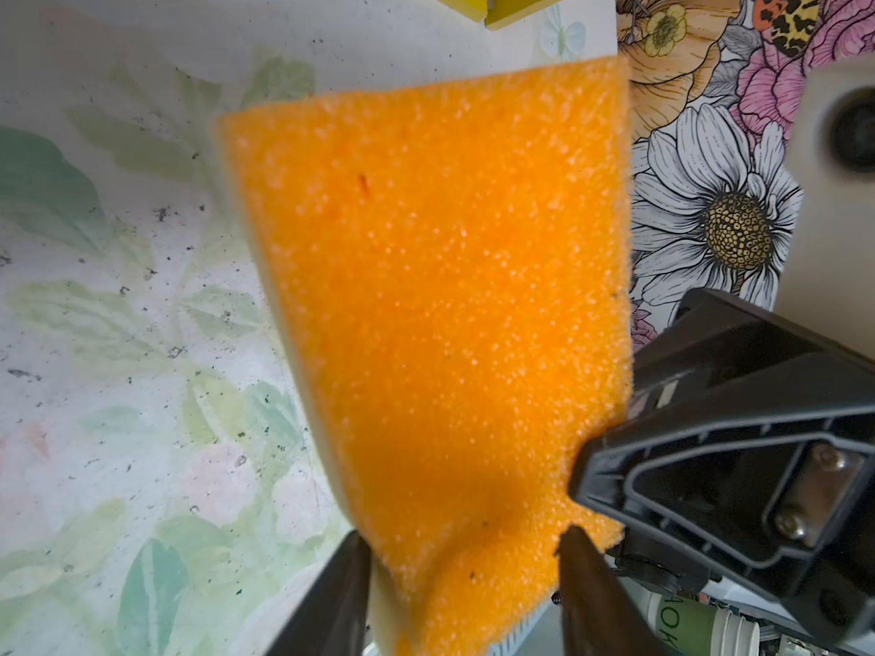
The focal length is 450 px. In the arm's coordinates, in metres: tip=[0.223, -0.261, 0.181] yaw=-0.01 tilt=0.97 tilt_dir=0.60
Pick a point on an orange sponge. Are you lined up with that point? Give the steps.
Orange sponge: at (436, 206)
Spot straight below the gripper: (461, 559)
Error right in the picture ≈ -0.021 m
Error up in the picture ≈ 0.065 m
Picture right, in the arm's axes = (cos(yaw), sin(yaw)) = (cos(-0.01), sin(-0.01)) = (1.000, -0.010)
Picture up, in the arm's axes = (-sin(yaw), cos(yaw)) = (0.010, 1.000)
Move = error right * picture right + error up * picture up = -0.021 * (1.000, -0.010) + 0.065 * (0.010, 1.000) = (-0.020, 0.065) m
Target = tip + move = (0.223, -0.261) + (-0.020, 0.065) = (0.203, -0.196) m
Length of the move = sqrt((-0.020)^2 + 0.065^2) = 0.068 m
Lined up (within 0.02 m)? 0.068 >= 0.02, so no
